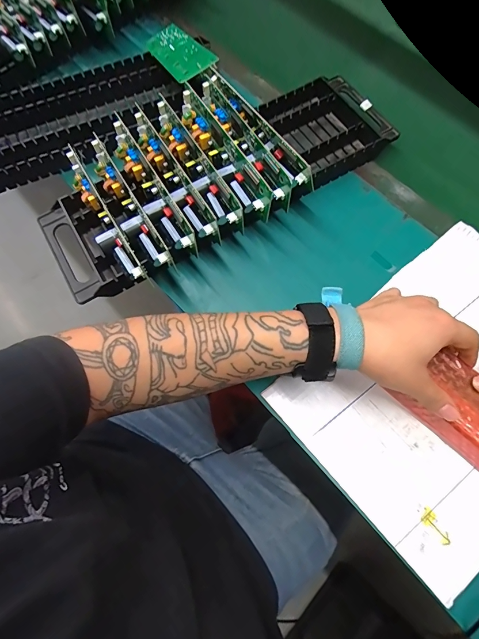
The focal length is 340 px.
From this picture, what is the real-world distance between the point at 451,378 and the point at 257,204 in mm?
270

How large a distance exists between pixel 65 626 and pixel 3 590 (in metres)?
0.03

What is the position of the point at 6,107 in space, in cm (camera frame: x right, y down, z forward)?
(-34.5, -31.4, 50.2)

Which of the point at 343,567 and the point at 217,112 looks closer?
the point at 217,112

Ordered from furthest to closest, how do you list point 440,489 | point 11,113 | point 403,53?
point 403,53 → point 11,113 → point 440,489

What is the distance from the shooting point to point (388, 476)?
1.099 ft

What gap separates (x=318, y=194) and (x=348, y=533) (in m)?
0.91

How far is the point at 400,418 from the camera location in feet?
1.15

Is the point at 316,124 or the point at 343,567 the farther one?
the point at 343,567

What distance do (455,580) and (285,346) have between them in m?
0.26

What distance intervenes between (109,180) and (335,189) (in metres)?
0.29

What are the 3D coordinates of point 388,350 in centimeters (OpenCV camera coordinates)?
(12.0, 2.5, 27.4)

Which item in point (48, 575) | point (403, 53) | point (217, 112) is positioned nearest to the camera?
point (48, 575)

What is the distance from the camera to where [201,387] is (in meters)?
0.29

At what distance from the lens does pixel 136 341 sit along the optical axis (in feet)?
0.88

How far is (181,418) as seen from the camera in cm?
55.6

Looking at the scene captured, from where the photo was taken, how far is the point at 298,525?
45.5 centimetres

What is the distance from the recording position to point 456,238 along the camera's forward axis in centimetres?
41.9

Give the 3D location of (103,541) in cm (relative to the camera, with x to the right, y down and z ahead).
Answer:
(-8.8, 14.4, 22.1)

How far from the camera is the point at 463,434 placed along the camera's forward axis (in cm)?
31.1

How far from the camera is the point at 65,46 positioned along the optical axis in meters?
0.54

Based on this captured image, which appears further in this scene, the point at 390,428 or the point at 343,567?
the point at 343,567

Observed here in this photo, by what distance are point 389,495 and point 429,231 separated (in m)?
0.31
